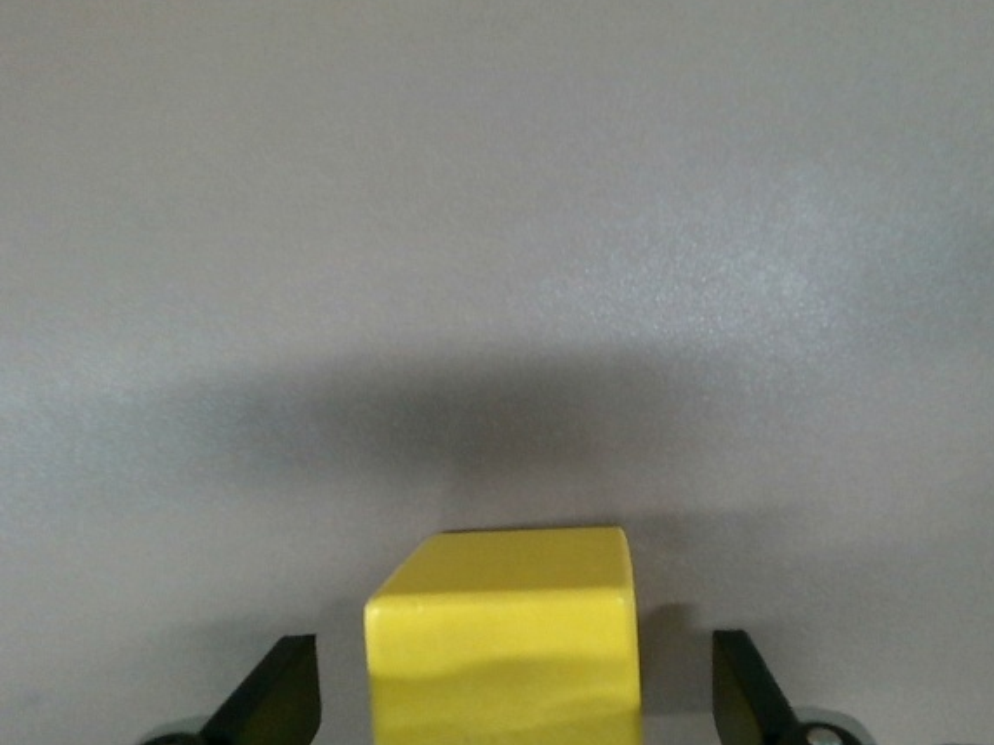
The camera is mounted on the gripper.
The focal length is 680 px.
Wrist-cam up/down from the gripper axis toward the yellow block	up
